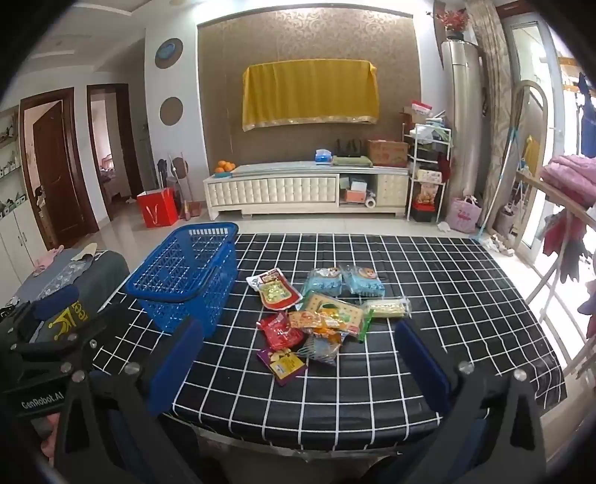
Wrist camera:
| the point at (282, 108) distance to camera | 165 cm. |
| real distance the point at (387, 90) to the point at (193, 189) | 214 cm. |
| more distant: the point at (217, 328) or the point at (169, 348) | The point at (217, 328). |
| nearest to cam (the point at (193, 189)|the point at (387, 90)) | The point at (387, 90). |
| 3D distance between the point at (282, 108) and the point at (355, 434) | 206 cm. |
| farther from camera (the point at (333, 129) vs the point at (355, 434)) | The point at (333, 129). |
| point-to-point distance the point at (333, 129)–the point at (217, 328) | 189 cm. |
